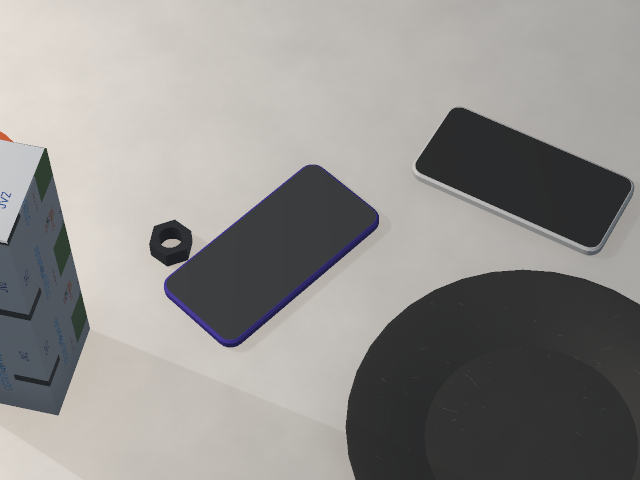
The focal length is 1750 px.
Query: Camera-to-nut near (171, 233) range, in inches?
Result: 46.3 inches.
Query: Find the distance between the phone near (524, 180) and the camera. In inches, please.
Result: 47.0 inches.
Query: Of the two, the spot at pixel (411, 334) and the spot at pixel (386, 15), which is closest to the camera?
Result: The spot at pixel (411, 334).
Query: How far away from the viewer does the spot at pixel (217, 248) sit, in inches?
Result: 45.9 inches.
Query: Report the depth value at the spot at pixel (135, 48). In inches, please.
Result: 50.2 inches.
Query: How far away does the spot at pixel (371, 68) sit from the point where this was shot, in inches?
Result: 49.7 inches.
